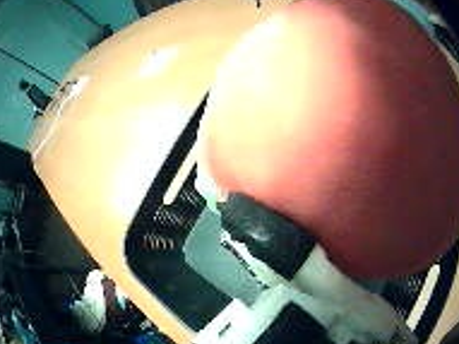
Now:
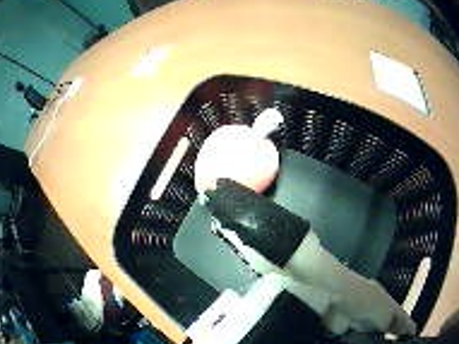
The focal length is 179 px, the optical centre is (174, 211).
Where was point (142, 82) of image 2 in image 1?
[150, 83]
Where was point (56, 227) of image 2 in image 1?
[58, 227]
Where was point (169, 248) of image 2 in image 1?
[180, 254]
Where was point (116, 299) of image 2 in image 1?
[119, 301]
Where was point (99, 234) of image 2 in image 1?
[107, 236]
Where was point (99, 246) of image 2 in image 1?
[107, 249]
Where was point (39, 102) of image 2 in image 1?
[43, 101]
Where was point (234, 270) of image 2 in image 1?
[244, 278]
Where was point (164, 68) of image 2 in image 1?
[173, 69]
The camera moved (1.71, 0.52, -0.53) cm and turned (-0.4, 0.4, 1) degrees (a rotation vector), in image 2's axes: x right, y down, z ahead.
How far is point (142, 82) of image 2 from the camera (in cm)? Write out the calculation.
Match in image 1: (150, 83)
Lens distortion: too large to triangulate
Depth ≈ 54.9 cm
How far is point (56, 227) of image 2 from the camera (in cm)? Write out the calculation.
Match in image 1: (58, 227)
Lens distortion: too large to triangulate
Depth ≈ 243.6 cm
